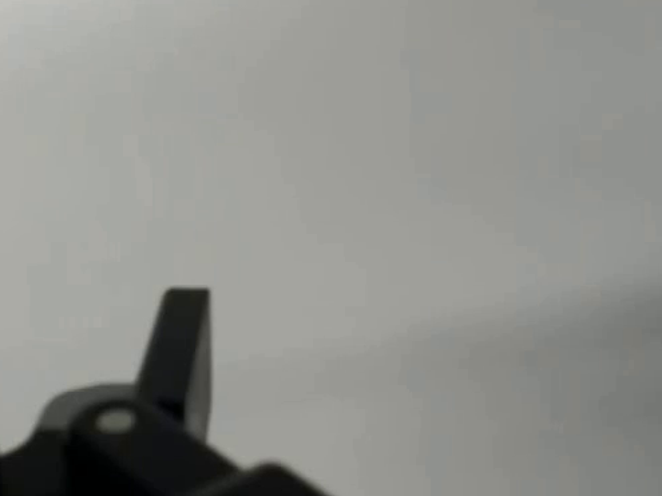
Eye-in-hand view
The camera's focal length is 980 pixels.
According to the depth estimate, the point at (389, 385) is 0.317 m from the camera.
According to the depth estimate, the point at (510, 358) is 0.306 m from the camera.
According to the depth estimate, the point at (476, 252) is 0.299 m from the camera.
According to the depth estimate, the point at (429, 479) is 0.323 m from the camera.
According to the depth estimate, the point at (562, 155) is 0.286 m from the camera.
